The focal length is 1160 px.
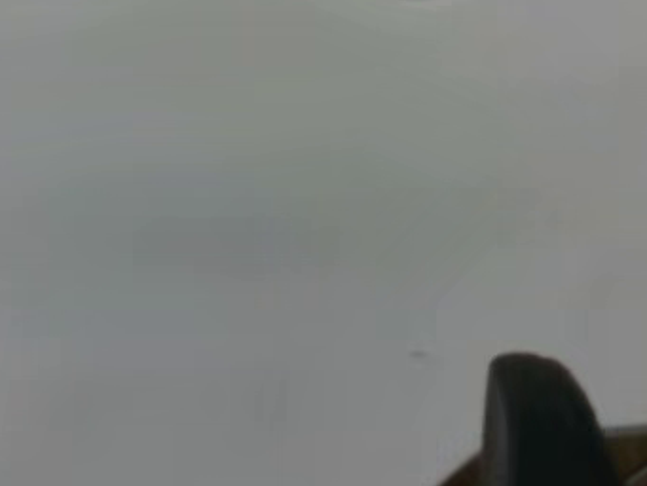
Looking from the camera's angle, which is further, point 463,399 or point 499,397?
point 463,399

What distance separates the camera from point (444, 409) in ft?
1.54

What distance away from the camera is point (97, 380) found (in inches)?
18.33

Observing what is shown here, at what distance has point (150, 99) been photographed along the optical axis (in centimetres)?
51.4

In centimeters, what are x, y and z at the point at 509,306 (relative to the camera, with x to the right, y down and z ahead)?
(7.7, 2.6, 48.8)

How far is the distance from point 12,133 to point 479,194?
0.675 feet

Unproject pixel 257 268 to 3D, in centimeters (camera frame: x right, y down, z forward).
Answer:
(-2.8, 1.1, 48.7)

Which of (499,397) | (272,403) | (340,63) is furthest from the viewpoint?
(340,63)

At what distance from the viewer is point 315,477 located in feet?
1.50

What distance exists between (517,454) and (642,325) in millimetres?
402

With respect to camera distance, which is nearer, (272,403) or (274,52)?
(272,403)

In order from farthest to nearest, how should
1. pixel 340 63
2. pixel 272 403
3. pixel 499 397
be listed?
pixel 340 63
pixel 272 403
pixel 499 397

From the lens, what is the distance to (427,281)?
48.9 cm

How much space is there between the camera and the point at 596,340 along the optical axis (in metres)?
0.48

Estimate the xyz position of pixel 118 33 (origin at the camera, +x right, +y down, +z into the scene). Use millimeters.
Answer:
(-94, -96, 526)

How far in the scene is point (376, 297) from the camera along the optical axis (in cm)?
48.6

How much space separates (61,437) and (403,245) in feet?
0.52

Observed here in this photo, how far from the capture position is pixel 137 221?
492 millimetres

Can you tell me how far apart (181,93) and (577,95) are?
178 mm

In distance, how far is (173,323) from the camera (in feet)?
1.56

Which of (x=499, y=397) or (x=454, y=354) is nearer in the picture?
(x=499, y=397)

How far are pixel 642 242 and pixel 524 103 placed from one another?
0.08 m

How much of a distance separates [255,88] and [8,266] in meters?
0.13
